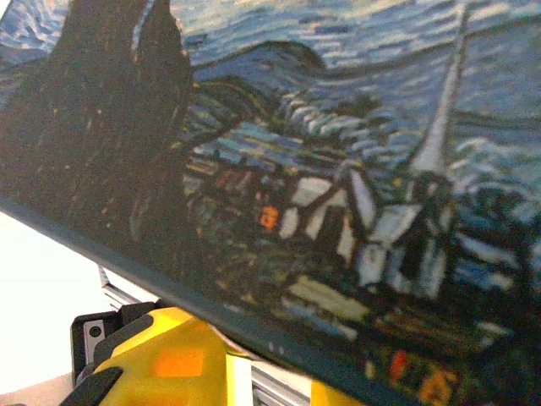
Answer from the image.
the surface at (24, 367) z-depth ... 23.3 inches
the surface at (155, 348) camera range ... 2.8 inches
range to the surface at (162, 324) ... 5.3 inches
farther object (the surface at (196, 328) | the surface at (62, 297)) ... the surface at (62, 297)
